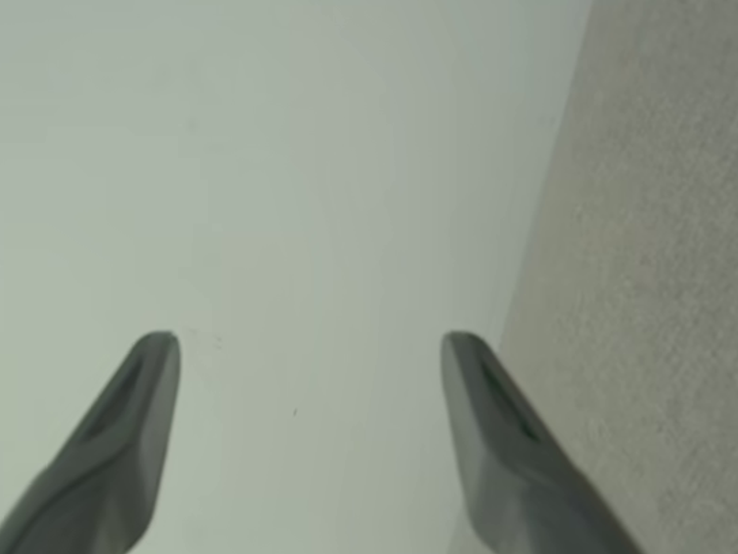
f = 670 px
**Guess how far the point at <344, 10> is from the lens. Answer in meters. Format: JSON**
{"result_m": 0.569}

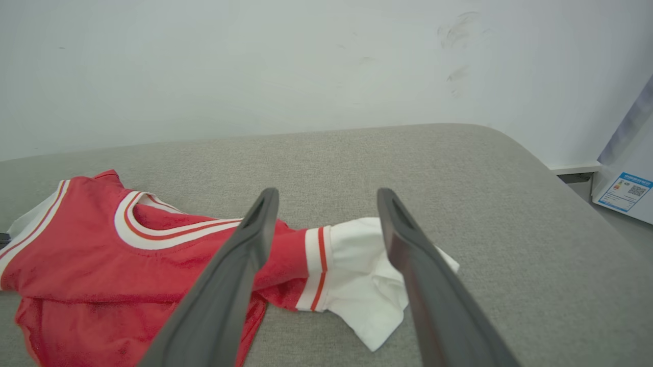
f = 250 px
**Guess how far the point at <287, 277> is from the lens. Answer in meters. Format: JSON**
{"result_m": 0.171}

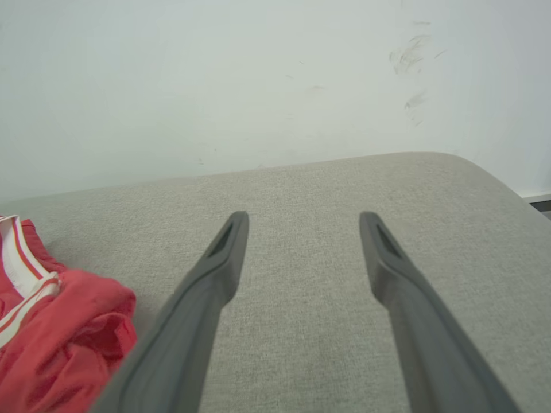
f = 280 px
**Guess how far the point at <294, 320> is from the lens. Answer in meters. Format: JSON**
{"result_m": 0.213}

